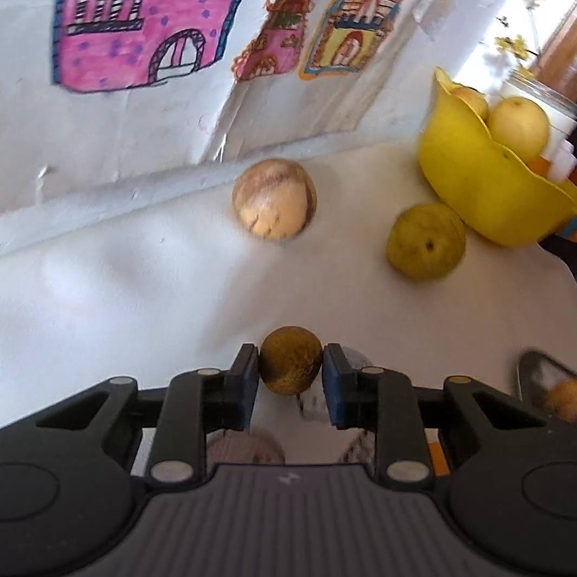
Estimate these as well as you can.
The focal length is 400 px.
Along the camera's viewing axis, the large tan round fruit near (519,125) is 26.1 cm out.
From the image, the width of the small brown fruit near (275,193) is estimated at 4.4 cm.
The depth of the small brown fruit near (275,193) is 20.8 cm.
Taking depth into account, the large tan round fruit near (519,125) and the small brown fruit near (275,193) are 20.4 cm apart.
